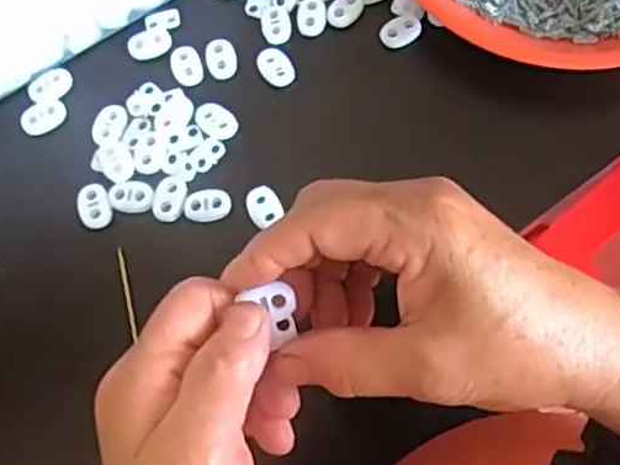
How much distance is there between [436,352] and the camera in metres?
0.236

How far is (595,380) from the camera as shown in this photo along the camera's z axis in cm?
24.2

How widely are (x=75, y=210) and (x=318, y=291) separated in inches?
5.81

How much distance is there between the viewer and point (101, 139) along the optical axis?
375 mm

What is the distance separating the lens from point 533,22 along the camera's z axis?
1.180 ft

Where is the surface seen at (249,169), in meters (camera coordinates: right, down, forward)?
(-0.030, -0.032, 0.364)

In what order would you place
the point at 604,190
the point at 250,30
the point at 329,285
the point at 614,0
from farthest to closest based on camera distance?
the point at 604,190 → the point at 250,30 → the point at 614,0 → the point at 329,285

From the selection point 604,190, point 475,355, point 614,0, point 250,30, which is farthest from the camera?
point 604,190

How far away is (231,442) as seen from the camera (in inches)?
9.24

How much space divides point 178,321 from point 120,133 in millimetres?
151

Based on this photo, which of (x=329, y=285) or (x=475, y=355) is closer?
(x=475, y=355)

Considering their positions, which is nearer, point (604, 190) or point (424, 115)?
point (424, 115)

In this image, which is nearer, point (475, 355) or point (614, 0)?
point (475, 355)

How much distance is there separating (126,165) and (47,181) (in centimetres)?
4.0

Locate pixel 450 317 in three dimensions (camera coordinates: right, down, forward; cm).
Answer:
(4.6, 2.8, 23.4)

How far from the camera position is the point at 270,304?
0.268 metres

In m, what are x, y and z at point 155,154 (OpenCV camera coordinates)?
(-0.078, -0.040, 0.371)

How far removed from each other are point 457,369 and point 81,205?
21.5 cm

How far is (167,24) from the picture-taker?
15.53 inches

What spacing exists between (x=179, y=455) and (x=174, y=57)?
0.750 ft

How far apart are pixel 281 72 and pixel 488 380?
0.676 feet

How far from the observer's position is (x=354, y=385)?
0.252 metres

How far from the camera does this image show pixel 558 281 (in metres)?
0.244
